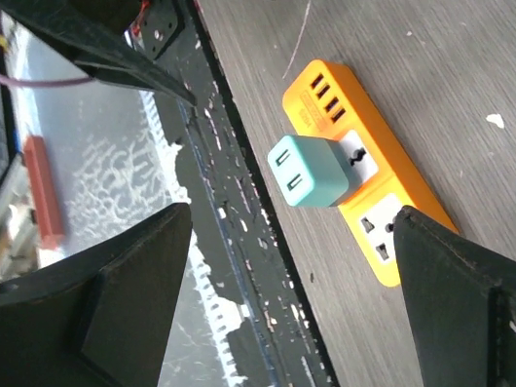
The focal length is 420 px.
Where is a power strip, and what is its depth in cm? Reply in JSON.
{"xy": [332, 113], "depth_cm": 28.6}
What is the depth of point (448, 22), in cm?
26.4
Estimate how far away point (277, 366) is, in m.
0.361
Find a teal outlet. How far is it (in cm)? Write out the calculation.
Pixel: (307, 158)
Endpoints: (294, 135), (329, 206)
Apparent size = sqrt((329 - 294)**2 + (206 - 135)**2) = 79 px
Real size ~ 4.9 cm
Depth = focal length * real size / apparent size = 420 * 4.9 / 79 = 26.1 cm
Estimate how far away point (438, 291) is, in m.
0.103
